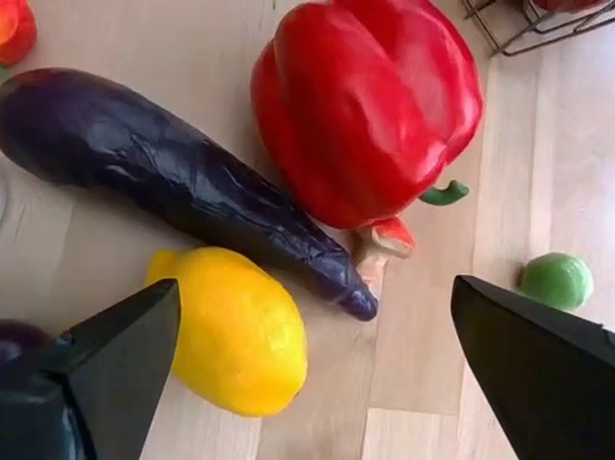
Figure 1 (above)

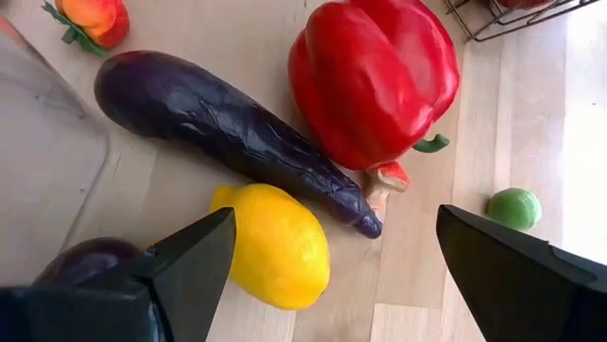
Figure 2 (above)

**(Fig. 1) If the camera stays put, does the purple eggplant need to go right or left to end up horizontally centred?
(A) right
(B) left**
A

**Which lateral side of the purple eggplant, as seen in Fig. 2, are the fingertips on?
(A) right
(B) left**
A

